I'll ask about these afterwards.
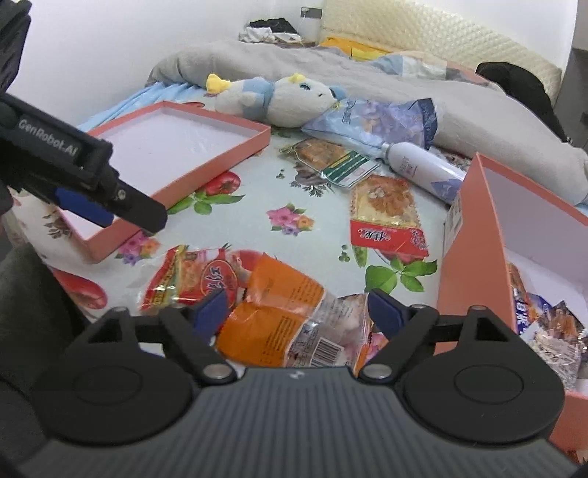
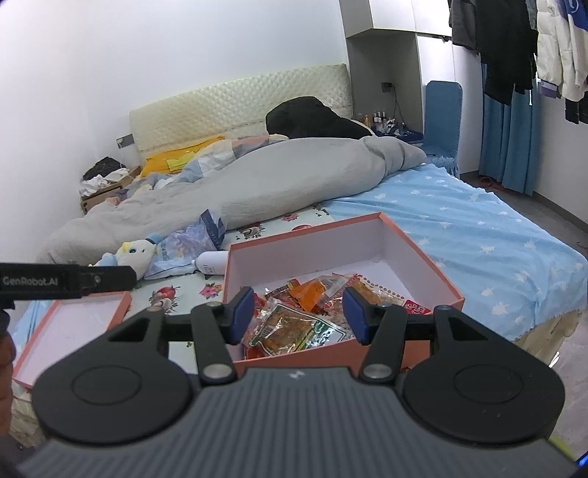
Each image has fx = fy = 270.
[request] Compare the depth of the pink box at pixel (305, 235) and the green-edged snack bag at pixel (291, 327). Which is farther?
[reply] The pink box
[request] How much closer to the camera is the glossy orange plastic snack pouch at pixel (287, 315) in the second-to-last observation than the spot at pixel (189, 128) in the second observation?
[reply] 68in
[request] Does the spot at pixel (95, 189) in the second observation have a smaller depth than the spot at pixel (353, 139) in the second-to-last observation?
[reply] No
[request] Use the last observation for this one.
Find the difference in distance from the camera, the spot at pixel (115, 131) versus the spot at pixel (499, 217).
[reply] ~47in
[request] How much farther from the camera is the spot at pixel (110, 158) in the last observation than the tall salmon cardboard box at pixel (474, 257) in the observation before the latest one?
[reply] 68in
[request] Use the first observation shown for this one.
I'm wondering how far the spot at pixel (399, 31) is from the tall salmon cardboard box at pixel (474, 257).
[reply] ~74in
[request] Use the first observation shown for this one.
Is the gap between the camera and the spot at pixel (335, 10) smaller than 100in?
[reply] Yes
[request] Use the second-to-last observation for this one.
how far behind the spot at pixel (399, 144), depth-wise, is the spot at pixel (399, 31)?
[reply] ~39in
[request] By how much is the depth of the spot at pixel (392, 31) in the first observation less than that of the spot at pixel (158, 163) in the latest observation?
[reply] 13in
